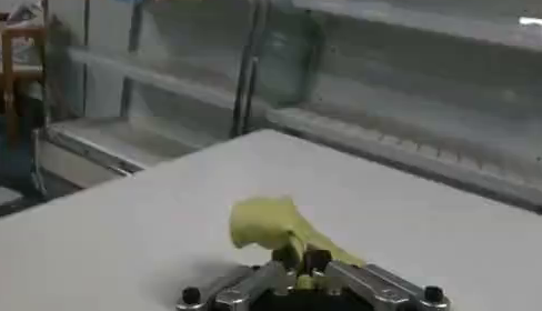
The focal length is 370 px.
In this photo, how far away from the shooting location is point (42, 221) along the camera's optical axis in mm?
313

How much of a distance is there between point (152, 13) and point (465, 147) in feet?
4.758

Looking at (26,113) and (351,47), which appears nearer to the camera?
(351,47)

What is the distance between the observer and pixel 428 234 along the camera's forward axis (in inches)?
16.80

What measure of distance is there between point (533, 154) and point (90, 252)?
1391mm

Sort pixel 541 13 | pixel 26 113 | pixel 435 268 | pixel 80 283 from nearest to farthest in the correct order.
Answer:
1. pixel 80 283
2. pixel 435 268
3. pixel 541 13
4. pixel 26 113

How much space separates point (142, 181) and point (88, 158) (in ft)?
4.031

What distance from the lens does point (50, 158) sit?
158.9 cm

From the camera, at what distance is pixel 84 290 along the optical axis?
0.250m

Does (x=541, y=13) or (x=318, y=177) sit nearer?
(x=318, y=177)

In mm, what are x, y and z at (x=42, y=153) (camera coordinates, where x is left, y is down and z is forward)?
(990, -6, 1603)

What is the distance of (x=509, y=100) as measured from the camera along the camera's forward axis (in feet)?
4.022

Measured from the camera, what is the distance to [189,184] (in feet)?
1.411

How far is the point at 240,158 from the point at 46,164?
55.91 inches

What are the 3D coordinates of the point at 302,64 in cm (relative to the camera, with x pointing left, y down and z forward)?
(-12.3, -34.7, 141.6)

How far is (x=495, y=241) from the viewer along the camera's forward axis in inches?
17.57

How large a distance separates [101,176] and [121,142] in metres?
0.215

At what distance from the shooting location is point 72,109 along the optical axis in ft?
5.825

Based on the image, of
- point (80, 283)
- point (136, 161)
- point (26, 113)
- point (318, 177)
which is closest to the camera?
point (80, 283)

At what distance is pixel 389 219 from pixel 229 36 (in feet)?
4.347

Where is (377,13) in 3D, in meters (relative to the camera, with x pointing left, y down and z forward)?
(-0.289, -0.384, 0.996)

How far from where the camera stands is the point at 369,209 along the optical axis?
46.3 centimetres
